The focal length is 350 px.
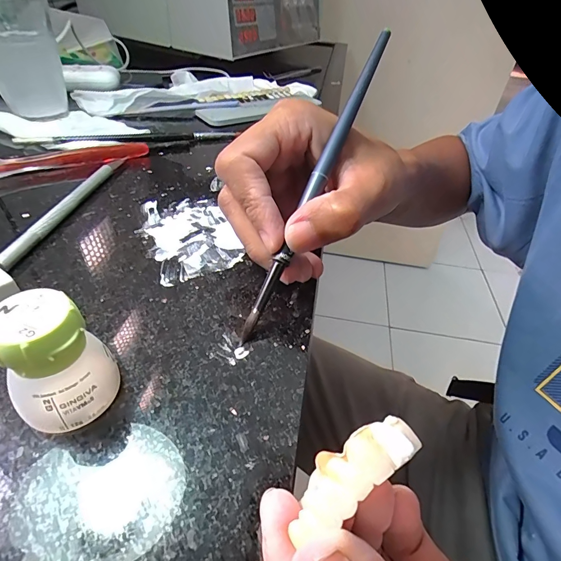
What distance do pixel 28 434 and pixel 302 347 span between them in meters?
0.105

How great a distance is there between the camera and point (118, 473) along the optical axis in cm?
11.5

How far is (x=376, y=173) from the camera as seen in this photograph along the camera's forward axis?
168 mm

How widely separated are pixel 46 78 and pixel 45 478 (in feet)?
1.343

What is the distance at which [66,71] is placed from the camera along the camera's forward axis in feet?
1.262

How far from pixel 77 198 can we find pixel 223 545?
215 mm

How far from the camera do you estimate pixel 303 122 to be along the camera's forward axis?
166 millimetres

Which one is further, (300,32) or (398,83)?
(398,83)

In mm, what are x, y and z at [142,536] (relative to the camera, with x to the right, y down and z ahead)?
(-40, 74, 103)

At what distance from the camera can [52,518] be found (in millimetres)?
105

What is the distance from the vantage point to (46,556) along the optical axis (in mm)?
98

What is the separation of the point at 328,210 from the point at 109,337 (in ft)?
0.361

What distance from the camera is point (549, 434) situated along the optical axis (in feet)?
0.836

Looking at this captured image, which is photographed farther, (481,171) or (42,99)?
(42,99)

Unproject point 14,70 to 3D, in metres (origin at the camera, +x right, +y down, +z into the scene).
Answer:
(-0.254, -0.201, 0.339)

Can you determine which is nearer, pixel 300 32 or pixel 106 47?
pixel 106 47

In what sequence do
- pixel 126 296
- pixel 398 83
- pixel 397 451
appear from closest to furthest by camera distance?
pixel 397 451
pixel 126 296
pixel 398 83

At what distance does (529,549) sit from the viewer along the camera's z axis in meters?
0.272

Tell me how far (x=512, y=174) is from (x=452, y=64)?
914 mm

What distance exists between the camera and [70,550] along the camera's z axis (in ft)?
0.327

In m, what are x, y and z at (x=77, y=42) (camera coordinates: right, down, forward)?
(-0.294, -0.344, 0.514)

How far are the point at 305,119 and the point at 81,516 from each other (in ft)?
0.570

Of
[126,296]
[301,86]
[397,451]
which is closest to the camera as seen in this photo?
[397,451]
